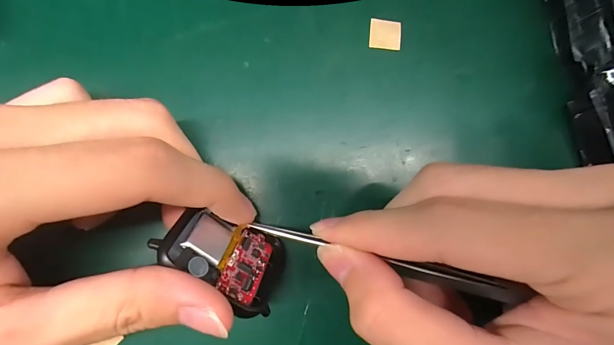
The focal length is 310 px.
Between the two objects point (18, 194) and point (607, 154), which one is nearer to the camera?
point (18, 194)

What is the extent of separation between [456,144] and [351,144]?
4.03 inches

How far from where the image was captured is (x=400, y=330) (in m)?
0.091

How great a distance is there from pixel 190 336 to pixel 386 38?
0.536 ft

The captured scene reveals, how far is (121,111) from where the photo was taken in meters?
0.100

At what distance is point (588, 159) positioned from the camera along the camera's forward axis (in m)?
0.152

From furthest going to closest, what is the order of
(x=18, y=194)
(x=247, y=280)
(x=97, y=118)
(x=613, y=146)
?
(x=613, y=146) > (x=247, y=280) > (x=97, y=118) > (x=18, y=194)

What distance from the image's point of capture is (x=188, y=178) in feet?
0.314

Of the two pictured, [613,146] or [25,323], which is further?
[613,146]

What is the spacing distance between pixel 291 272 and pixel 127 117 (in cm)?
9.0

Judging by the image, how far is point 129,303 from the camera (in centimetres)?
9.1

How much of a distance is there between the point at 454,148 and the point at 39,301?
250 mm

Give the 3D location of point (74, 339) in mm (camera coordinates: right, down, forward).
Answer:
(-66, 47, 88)

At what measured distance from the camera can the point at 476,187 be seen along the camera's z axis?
9.9cm

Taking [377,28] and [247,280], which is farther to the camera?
[377,28]

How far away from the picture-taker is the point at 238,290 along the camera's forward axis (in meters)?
0.112

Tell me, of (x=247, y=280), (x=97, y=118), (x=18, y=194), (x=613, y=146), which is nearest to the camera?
(x=18, y=194)

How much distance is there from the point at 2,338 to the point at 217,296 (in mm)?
55

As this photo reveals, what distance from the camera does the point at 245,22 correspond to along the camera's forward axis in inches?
10.91

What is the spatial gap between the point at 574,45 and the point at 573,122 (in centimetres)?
3.7

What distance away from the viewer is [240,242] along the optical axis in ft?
0.410

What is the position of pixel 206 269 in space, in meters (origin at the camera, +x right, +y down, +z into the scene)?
(-0.035, 0.034, 0.108)

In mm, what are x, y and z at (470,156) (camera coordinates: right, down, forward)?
(120, -12, 228)
